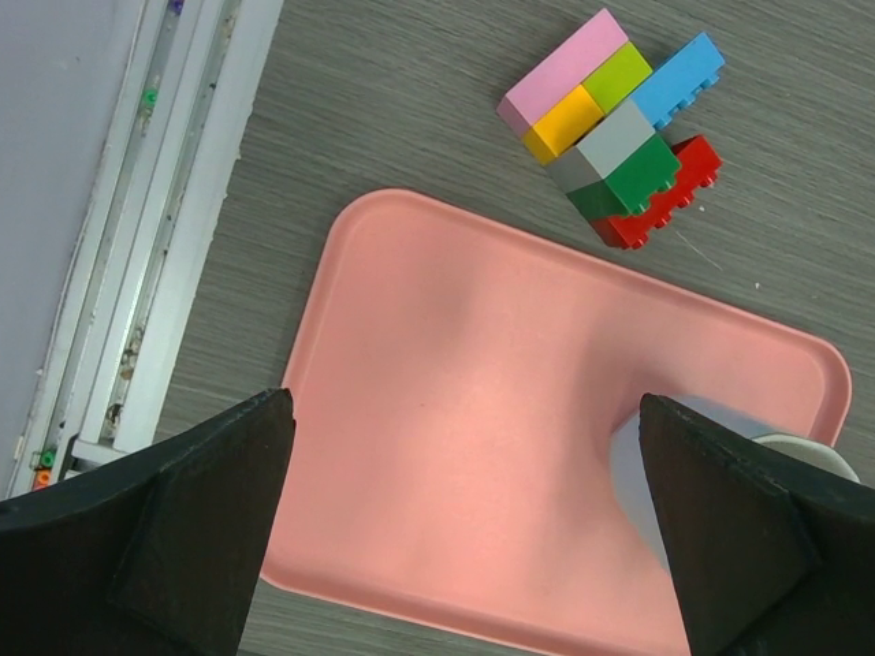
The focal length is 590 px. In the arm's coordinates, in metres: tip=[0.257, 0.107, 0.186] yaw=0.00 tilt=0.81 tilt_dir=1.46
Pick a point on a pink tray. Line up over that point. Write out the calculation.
Pink tray: at (484, 347)
Going straight down, the gripper lands at: (433, 342)
Error right in the image ≈ 0.028 m
Error up in the image ≈ -0.003 m
Image right, in the arm's axes = (cos(yaw), sin(yaw)) = (cos(0.00), sin(0.00)) = (1.000, 0.000)
Image up, in the arm's axes = (-sin(yaw), cos(yaw)) = (0.000, 1.000)
Move = error right · image right + error up · image up = 0.028 · (1.000, 0.000) + (-0.003) · (0.000, 1.000) = (0.028, -0.003) m
Goal = tip + move = (0.257, 0.107) + (0.028, -0.003) = (0.285, 0.104) m
Length of the move = √(0.028² + (-0.003)²) = 0.028 m
Lined up to begin with (within 0.02 m)? 0.028 ≥ 0.02, so no
